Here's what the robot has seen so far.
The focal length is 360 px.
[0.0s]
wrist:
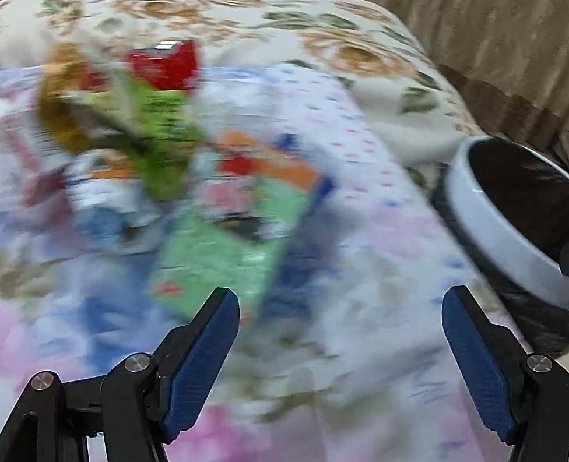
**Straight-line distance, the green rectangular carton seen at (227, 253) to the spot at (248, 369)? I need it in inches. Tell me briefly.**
I get 2.2 inches.

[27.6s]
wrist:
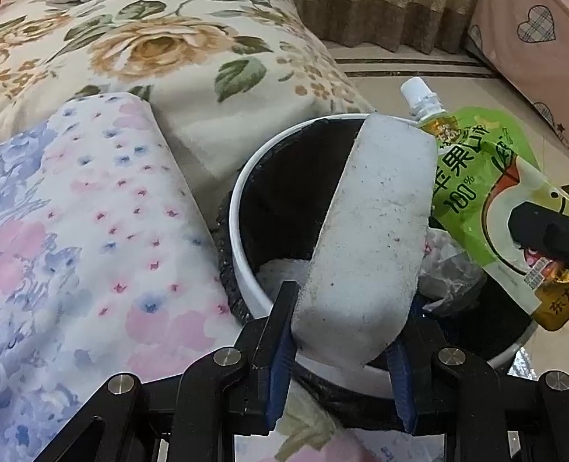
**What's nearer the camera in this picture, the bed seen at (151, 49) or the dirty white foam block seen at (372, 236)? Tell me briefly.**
The nearer one is the dirty white foam block.

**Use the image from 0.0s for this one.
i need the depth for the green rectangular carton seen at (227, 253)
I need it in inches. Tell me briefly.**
Somewhere near 6.1 inches.

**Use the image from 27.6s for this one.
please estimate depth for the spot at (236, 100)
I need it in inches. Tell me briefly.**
I'd say 15.0 inches.

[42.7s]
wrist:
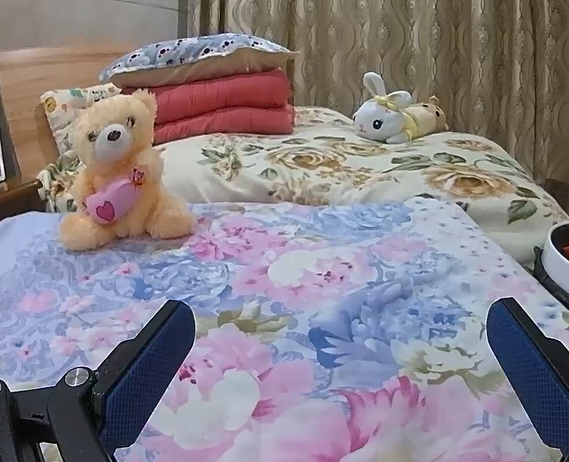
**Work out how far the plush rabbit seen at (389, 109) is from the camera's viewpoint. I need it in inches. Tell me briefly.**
It's roughly 36.4 inches from the lens.

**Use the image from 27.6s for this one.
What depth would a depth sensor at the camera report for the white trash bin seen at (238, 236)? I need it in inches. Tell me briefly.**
Estimated at 7.2 inches.

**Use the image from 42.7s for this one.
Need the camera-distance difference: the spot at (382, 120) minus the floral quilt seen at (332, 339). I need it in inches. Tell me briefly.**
About 25.2 inches further away.

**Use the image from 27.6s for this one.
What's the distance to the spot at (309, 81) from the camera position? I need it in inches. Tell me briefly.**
About 15.8 inches from the camera.

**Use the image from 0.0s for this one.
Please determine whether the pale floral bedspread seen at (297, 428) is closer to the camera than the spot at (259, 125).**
Yes.

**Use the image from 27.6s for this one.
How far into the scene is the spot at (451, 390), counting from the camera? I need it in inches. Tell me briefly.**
Depth: 2.7 inches.

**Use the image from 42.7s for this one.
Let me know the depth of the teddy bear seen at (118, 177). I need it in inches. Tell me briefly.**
That's 17.4 inches.

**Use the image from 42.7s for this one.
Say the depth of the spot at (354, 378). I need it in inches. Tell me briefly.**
It's 9.5 inches away.

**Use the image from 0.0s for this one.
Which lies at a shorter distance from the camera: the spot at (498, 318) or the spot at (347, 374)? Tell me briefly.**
The spot at (347, 374) is closer.

